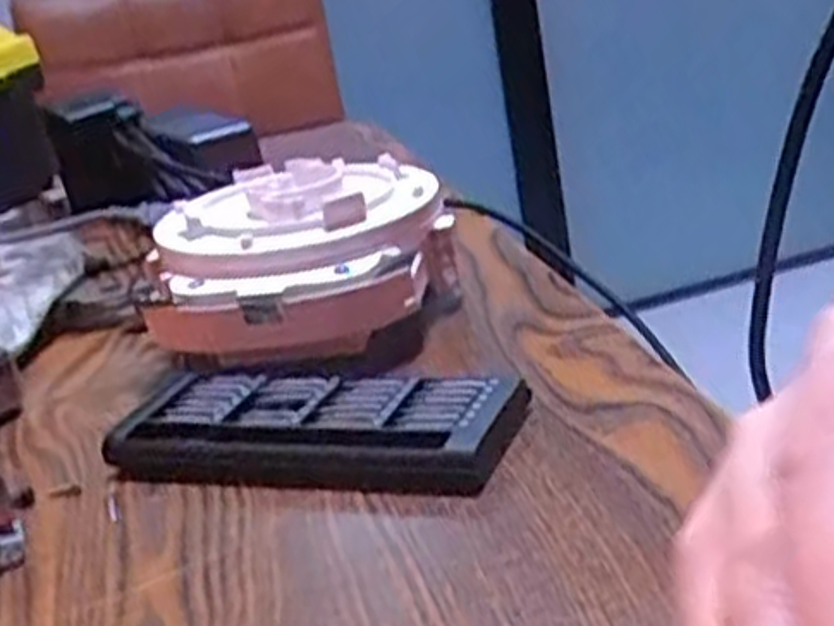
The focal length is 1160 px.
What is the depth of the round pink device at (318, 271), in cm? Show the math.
Edges: (145, 271), (453, 247)
Actual span ≈ 14.9 cm
Span in the image = √((453 − 145)² + (271 − 247)²) = 309 px
Depth = focal length × actual span / span in the image = 1160 × 14.9 / 309 = 55.9 cm
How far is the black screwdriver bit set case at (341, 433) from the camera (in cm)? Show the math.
Edges: (112, 427), (514, 436)
Actual span ≈ 15.6 cm
Span in the image = √((514 − 112)² + (436 − 427)²) = 402 px
Depth = focal length × actual span / span in the image = 1160 × 15.6 / 402 = 45.0 cm
